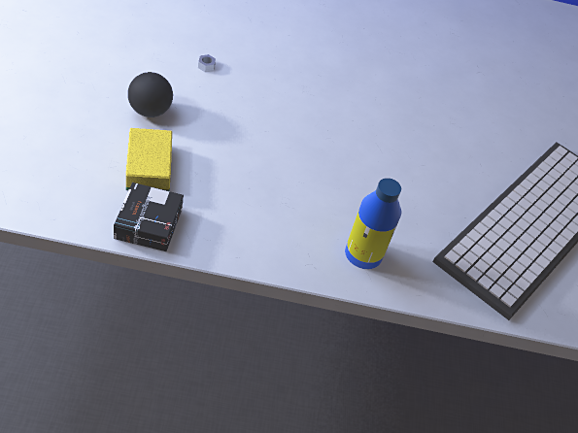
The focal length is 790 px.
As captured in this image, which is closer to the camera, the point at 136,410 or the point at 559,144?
the point at 559,144

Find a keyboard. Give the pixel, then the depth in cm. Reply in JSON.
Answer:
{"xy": [527, 230], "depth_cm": 115.5}

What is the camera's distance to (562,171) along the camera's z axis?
1.249 m

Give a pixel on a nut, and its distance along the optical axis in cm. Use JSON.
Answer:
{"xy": [206, 63], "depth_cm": 127.9}

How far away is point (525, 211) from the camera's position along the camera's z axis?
117.9cm

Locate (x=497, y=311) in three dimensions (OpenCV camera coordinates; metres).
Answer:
(0.282, 0.128, 1.069)

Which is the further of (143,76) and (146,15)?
(146,15)

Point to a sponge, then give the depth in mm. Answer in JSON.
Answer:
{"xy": [149, 158], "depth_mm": 1102}

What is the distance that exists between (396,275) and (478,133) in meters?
0.346

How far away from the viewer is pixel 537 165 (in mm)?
1252

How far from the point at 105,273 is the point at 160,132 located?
0.888 m

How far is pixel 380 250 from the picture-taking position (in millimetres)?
1055

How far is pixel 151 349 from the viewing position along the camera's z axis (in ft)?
6.014

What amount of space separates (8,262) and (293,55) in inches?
38.19

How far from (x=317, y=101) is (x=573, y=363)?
1.128 m

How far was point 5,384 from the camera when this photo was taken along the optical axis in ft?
5.648

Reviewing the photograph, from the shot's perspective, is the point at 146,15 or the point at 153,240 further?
the point at 146,15

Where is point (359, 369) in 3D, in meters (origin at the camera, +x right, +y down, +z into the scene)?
(0.169, 0.364, 1.887)

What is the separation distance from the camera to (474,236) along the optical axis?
1.130 metres

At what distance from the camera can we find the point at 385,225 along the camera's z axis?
1.011 meters

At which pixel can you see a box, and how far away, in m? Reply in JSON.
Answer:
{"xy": [148, 216], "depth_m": 1.040}
